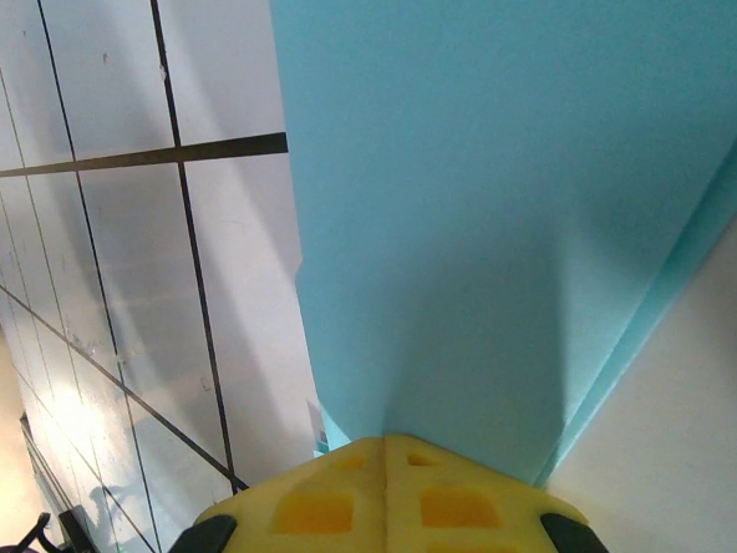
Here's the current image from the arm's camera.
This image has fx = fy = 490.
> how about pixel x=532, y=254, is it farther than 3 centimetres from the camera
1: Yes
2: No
1
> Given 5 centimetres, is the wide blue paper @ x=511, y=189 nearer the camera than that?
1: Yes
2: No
2
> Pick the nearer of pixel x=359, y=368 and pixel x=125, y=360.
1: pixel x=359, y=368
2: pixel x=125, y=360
1
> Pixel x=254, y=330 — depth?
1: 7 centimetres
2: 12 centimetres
2
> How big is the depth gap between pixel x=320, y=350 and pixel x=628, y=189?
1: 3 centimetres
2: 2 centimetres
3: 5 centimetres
3
